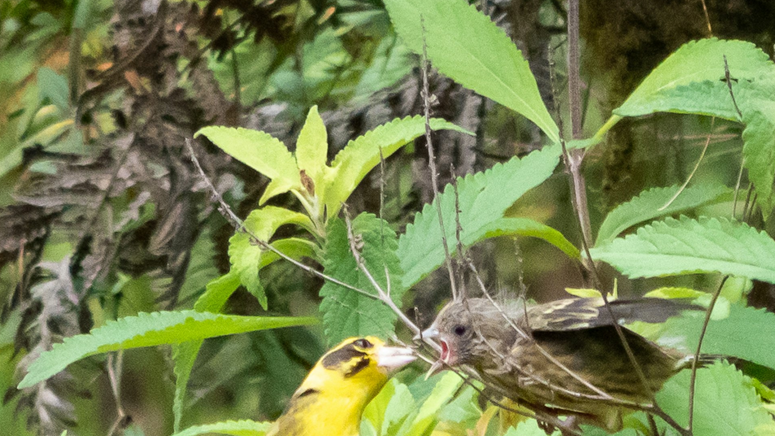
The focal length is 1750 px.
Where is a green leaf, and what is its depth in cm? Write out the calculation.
Location: (147, 336)
Opposite edges: (32, 363), (311, 320)
Apparent size = √((311 − 32)² + (363 − 320)²) = 282 px
Actual size ≈ 9.2 cm
Depth = focal length × actual size / apparent size = 1750 × 9.2 / 282 = 57.1 cm
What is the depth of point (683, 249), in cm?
53.6
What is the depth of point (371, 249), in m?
0.588
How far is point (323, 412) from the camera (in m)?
0.744
